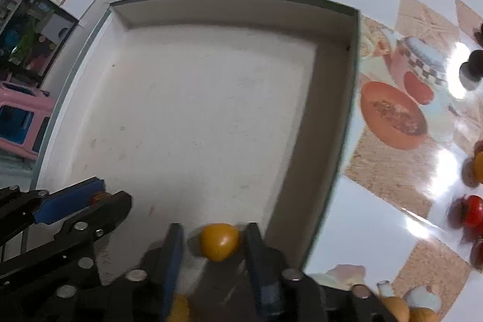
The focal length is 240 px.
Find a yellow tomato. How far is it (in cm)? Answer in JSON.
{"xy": [220, 241], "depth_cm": 11.1}
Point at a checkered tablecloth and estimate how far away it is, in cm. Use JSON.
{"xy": [372, 201], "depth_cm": 11.2}
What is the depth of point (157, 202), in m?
0.151
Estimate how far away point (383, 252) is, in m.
0.105
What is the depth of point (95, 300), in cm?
6.5
